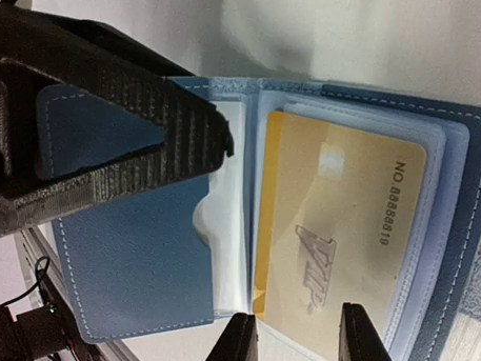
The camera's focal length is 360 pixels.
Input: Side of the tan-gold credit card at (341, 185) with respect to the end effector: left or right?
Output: right
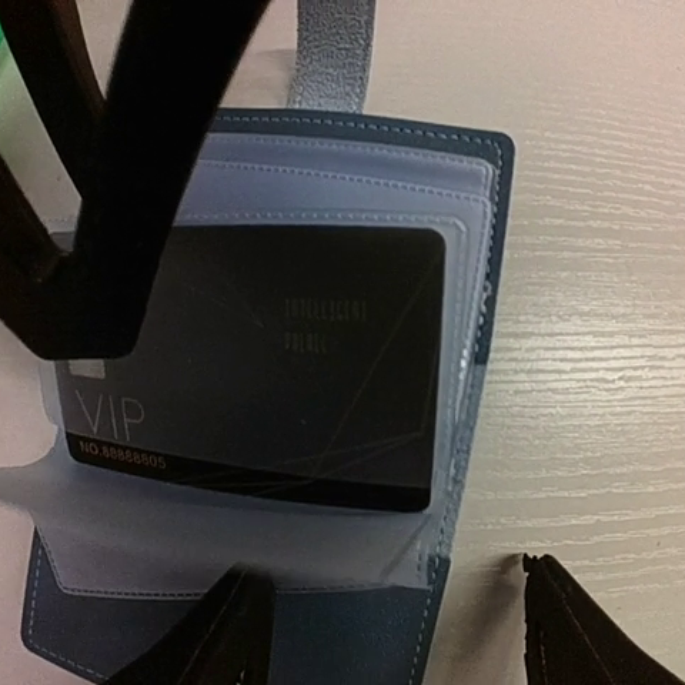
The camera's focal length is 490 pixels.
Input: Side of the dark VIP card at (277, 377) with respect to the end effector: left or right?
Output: left
